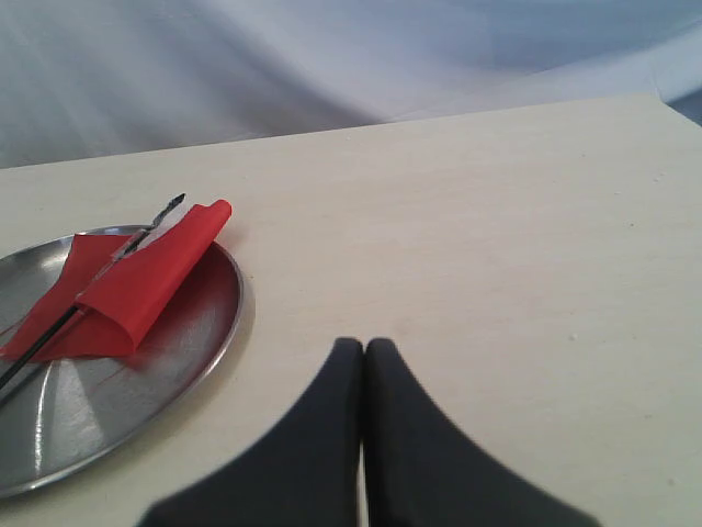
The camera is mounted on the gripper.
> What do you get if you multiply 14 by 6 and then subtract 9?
You get 75.
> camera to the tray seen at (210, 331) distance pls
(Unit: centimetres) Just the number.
35.9
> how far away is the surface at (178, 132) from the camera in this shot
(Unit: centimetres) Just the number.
70.6
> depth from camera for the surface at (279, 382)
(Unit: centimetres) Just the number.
32.3
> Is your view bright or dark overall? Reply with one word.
Bright
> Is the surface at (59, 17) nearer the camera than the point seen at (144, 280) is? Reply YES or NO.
NO
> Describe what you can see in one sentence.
A round metallic tray holding a red piece of material and a thin dark stick-like object sits on a pale tabletop, with black gripper fingers in the foreground and a pale, bluish sheet-like backdrop behind.
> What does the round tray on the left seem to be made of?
It seems to be made of shiny grey metal.
